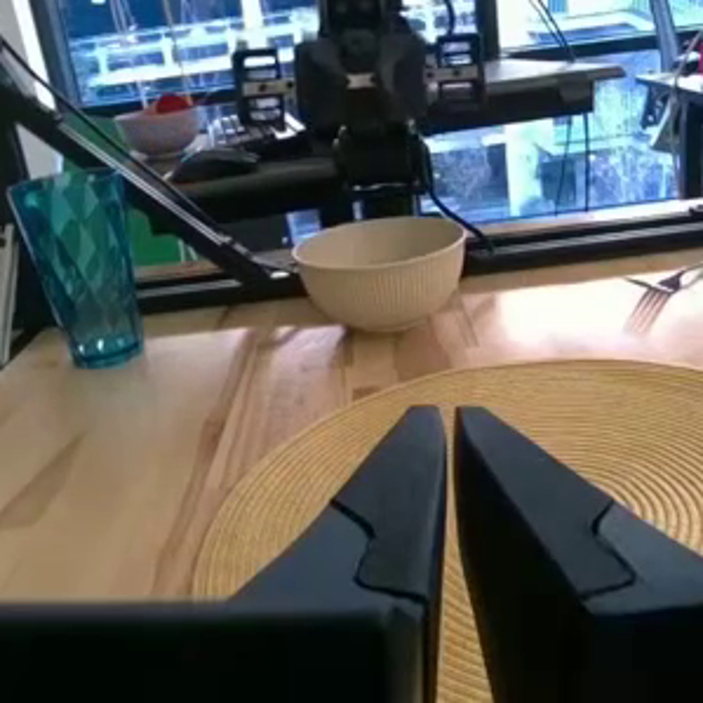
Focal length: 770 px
How much length does the blue tumbler have in cm? Just the number.
=> 16.4
please estimate depth for the blue tumbler
Give it in cm. Just the number.
=> 61.0
Give me the range from the camera to the bowl at pixel (x=377, y=288). Give it in cm. Just the number.
=> 61.1
I'm curious how wide the blue tumbler is. Give it in cm. Just the number.
=> 7.0
